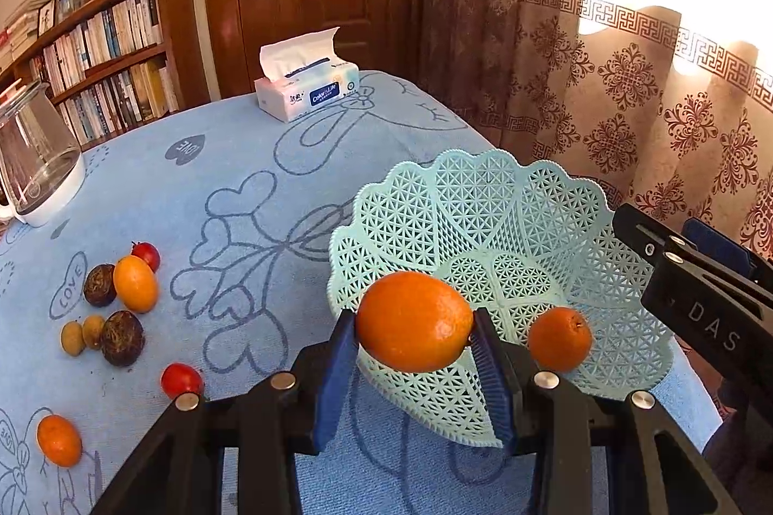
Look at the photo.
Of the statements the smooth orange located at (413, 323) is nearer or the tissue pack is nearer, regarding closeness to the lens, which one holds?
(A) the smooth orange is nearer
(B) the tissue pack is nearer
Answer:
A
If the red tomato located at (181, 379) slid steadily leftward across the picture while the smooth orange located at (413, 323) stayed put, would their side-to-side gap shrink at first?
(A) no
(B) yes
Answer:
A
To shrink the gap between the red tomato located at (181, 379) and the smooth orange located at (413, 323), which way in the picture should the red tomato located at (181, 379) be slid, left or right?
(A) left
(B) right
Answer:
B
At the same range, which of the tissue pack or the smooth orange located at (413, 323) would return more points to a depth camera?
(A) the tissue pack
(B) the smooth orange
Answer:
A
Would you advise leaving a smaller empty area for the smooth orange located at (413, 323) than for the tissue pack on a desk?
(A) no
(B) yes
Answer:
B
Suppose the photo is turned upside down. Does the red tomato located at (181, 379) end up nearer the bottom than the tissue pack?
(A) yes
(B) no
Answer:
B
